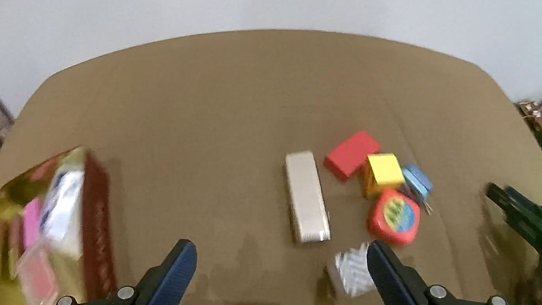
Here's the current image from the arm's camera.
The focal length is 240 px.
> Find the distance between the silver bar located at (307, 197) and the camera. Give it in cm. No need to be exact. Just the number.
19
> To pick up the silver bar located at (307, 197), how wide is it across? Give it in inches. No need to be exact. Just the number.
1
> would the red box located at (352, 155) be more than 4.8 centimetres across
No
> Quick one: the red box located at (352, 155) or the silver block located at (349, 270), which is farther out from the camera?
red box
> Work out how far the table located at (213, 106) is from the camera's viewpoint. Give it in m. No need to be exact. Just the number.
0.26
